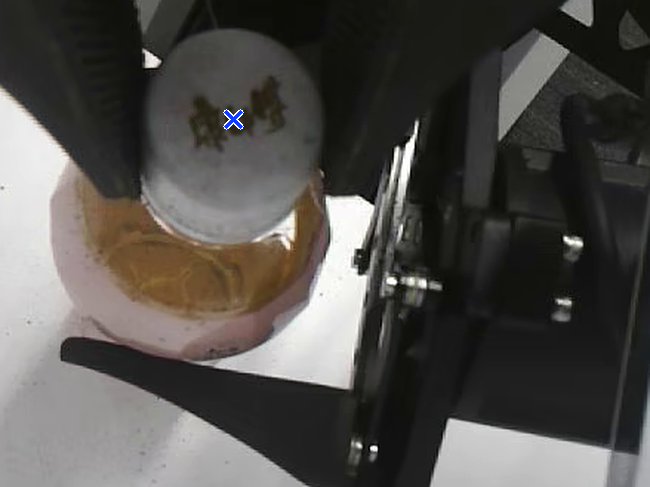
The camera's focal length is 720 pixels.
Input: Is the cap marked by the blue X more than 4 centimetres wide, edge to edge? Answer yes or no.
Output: no
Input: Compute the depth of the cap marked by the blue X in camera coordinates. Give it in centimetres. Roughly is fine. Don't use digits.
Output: eleven centimetres
